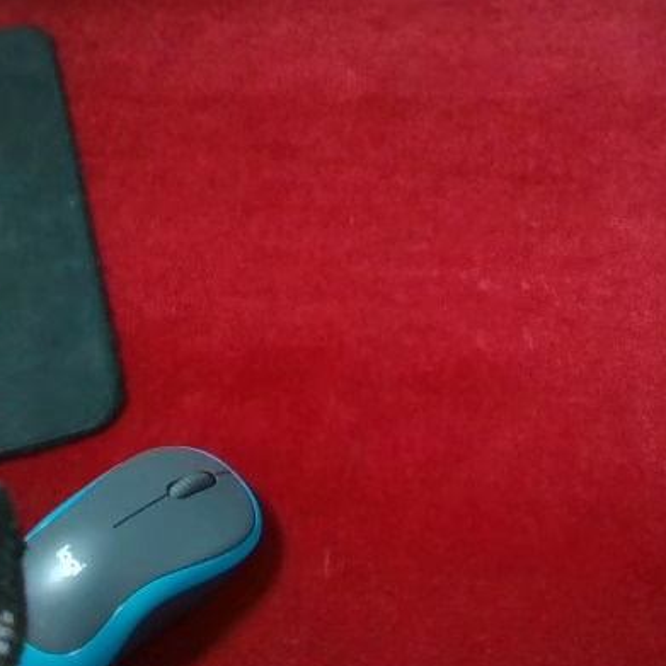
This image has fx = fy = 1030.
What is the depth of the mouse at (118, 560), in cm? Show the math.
Real size ≈ 5.4 cm
Endpoints: (70, 497), (165, 621)
Apparent size = √((165 − 70)² + (621 − 497)²) = 156 px
Distance from the camera = focal length × real size / apparent size = 1030 × 5.4 / 156 = 35.7 cm
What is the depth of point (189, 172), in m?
0.509
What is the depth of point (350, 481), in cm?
40.0
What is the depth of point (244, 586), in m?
0.375
